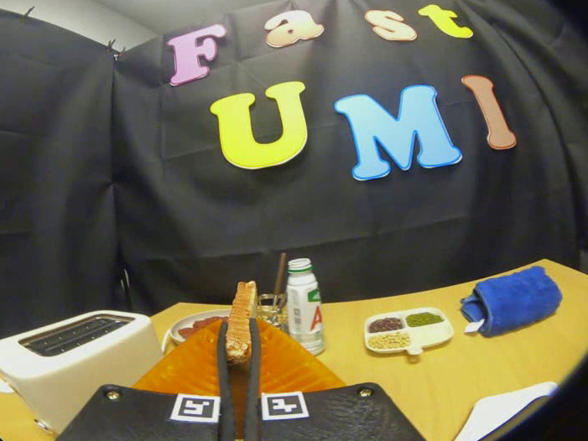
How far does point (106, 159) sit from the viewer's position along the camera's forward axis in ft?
2.513

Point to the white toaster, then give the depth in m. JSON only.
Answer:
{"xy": [69, 365], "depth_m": 0.138}

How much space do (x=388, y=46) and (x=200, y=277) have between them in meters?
1.045

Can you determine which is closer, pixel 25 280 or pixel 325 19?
pixel 25 280

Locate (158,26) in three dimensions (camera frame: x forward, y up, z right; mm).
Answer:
(1152, 1492, -814)

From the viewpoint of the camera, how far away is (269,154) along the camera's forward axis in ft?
2.422

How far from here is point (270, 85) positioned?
0.731 metres

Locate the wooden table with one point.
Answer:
(451,378)

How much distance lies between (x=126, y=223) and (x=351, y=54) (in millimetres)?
996

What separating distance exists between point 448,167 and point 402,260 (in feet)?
1.051

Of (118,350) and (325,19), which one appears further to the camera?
(325,19)

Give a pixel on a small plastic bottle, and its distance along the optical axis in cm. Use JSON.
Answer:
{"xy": [305, 305], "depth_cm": 40.8}

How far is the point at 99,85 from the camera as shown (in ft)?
2.259

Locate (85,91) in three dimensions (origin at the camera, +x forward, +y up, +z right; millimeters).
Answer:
(631, 529, -714)

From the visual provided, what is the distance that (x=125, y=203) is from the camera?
80.5cm

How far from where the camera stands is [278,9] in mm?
701

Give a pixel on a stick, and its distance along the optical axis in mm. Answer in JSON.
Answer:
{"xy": [280, 275], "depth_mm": 553}

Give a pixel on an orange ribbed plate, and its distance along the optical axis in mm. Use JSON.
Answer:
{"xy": [190, 370], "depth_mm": 85}

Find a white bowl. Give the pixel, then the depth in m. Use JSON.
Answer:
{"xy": [188, 323], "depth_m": 0.523}

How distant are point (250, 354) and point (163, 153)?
85.1 cm

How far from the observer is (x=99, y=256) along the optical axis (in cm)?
72.6

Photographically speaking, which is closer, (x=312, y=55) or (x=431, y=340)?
(x=431, y=340)

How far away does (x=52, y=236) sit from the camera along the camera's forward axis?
21.67 inches
